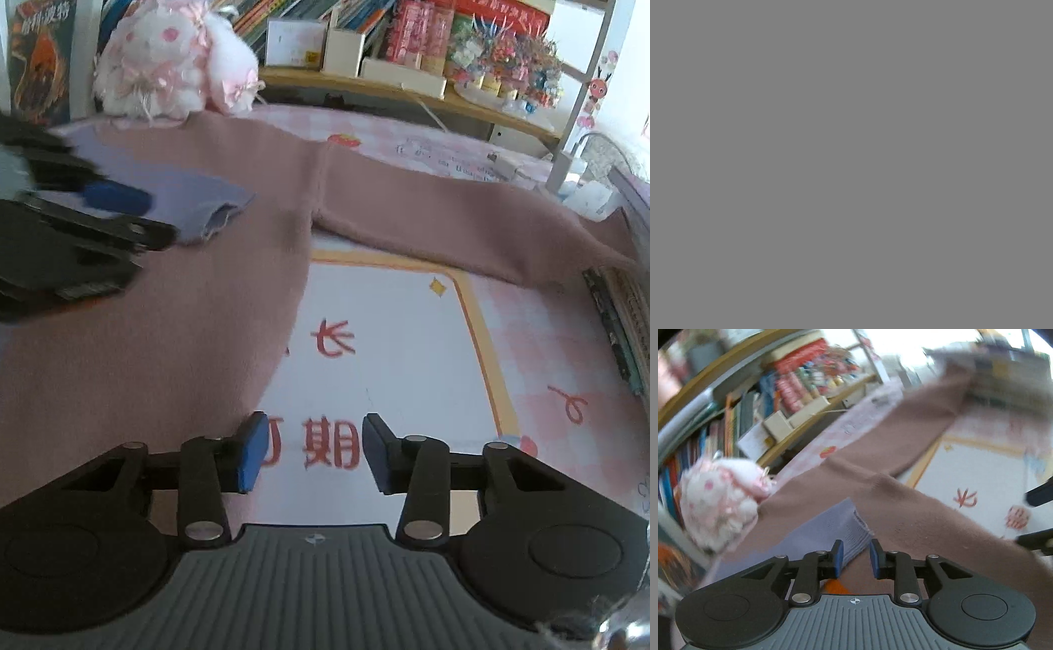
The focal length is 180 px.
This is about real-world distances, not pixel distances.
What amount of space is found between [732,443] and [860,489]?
383mm

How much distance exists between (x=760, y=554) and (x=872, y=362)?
0.605 m

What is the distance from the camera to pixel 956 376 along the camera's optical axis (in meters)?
0.230

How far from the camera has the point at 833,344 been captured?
45.4 cm

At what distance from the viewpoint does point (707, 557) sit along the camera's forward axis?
1.015 ft

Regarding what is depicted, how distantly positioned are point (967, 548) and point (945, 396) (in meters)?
0.252

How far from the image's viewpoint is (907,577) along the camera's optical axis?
0.074 metres

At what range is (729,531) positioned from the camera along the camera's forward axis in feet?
0.995

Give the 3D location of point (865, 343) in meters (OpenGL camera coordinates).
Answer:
(0.030, 0.492, -0.427)

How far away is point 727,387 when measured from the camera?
0.364 meters

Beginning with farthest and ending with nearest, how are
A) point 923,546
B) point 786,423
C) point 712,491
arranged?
point 786,423 > point 712,491 > point 923,546

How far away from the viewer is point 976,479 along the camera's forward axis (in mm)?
178

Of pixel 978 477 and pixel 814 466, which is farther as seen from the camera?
pixel 814 466

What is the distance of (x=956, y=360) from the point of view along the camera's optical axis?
0.695 feet

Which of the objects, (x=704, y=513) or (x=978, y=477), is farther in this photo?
(x=704, y=513)

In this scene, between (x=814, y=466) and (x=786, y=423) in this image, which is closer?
(x=814, y=466)

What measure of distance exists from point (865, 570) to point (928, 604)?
115 millimetres

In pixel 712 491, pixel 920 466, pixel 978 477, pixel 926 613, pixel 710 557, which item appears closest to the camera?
pixel 926 613

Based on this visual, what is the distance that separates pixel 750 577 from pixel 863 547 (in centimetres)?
12.1

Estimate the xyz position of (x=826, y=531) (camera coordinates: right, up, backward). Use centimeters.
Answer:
(-3.4, -3.7, -20.8)

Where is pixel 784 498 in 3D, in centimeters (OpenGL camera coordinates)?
(-11.9, 0.1, -29.2)

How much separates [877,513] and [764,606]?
0.156 meters

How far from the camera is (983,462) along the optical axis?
18.5 cm
